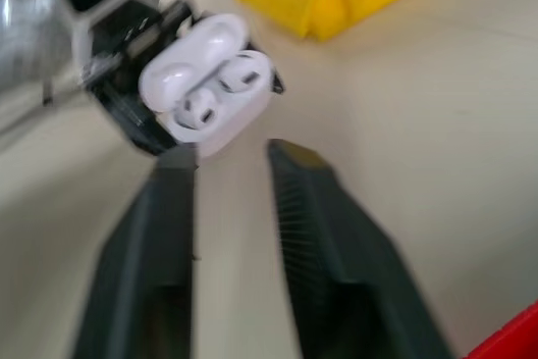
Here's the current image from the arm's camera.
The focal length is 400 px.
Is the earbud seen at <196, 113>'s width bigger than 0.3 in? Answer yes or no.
yes
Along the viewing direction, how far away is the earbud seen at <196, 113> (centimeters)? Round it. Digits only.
18
